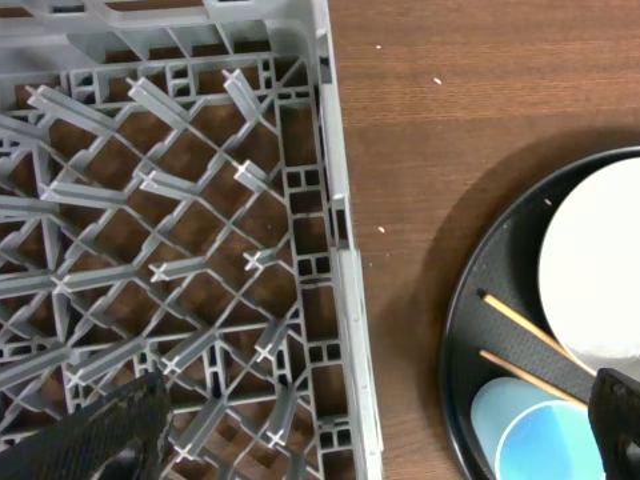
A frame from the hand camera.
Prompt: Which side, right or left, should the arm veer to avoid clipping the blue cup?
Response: left

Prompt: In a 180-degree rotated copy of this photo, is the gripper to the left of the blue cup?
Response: no

